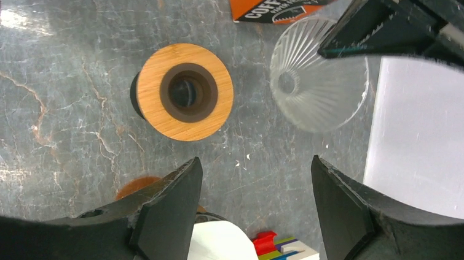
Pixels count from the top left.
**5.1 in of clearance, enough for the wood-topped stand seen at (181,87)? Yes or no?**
yes

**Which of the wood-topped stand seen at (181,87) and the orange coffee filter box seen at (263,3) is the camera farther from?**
Farther: the orange coffee filter box

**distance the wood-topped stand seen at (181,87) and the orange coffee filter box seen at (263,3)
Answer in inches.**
Best guess: 7.6 in.

